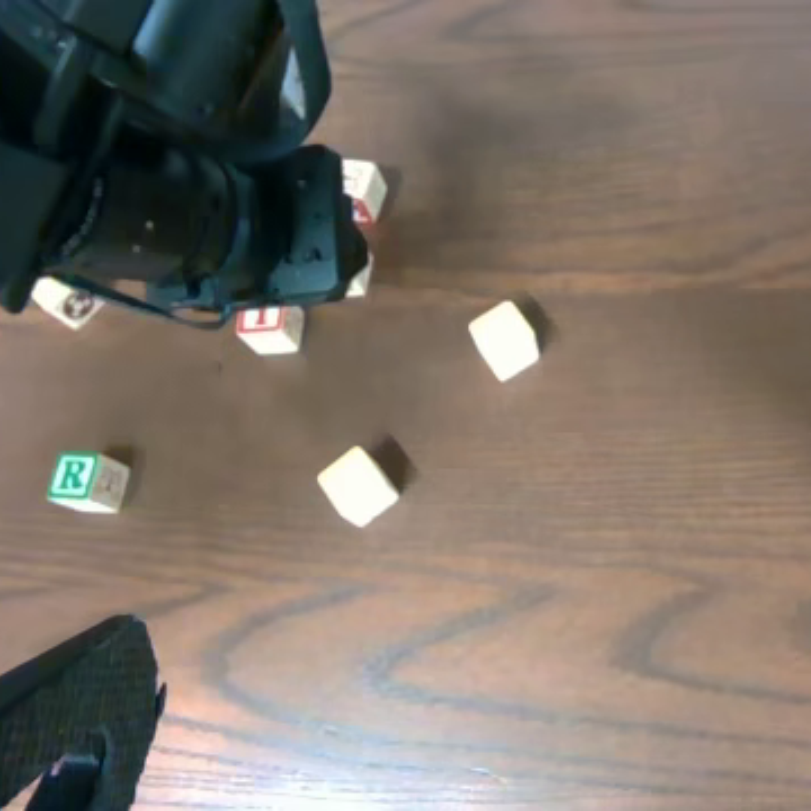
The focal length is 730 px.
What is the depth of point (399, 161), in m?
0.527
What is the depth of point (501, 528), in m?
0.416
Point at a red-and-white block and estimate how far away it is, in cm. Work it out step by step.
Location: (284, 330)
Edge pixels: (237, 331), (302, 331)
Apparent size = 302 − 237 = 65 px
Real size ≈ 4.0 cm
Depth = focal length × real size ÷ apparent size = 730 × 4.0 ÷ 65 = 44.9 cm
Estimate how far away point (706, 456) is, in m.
0.413
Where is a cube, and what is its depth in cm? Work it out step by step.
Location: (359, 487)
Edge pixels: (336, 461), (380, 515)
Apparent size = √((380 − 336)² + (515 − 461)²) = 70 px
Real size ≈ 4.1 cm
Depth = focal length × real size ÷ apparent size = 730 × 4.1 ÷ 70 = 42.8 cm
